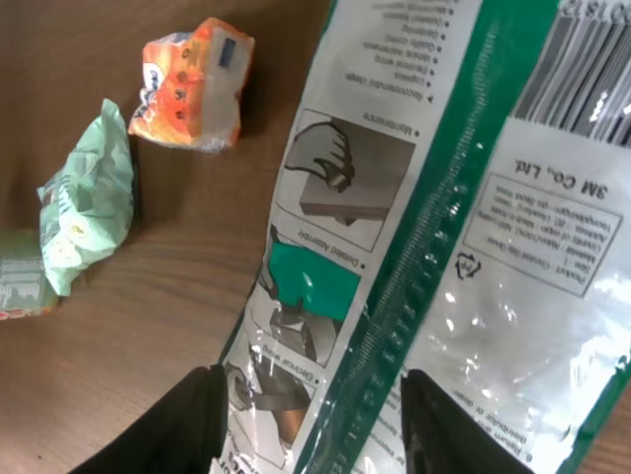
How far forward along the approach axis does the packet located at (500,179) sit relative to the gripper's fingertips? 4.3 centimeters
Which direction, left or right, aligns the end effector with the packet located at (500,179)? right
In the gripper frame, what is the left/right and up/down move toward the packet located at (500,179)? 5.5 centimeters right, 3.6 centimeters up
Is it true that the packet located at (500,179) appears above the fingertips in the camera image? yes
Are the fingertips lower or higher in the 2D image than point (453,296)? lower
